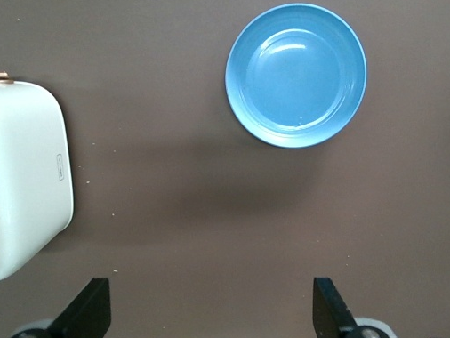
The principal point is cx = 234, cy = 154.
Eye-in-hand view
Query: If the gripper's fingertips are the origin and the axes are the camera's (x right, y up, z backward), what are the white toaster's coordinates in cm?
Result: (-24.0, 9.8, -21.2)
